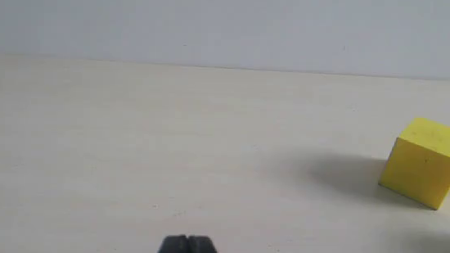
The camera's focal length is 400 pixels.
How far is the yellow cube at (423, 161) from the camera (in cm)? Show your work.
Physical size ≈ 8.1 cm
Edge pixels: (409, 196), (439, 124)
Size in pixels = √((439 − 409)² + (196 − 124)²) = 78 px
Distance from the camera = focal length × physical size ÷ size in pixels = 400 × 8.1 ÷ 78 = 41.5 cm
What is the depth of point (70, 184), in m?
0.408
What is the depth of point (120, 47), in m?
0.651
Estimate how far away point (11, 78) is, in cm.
59.7
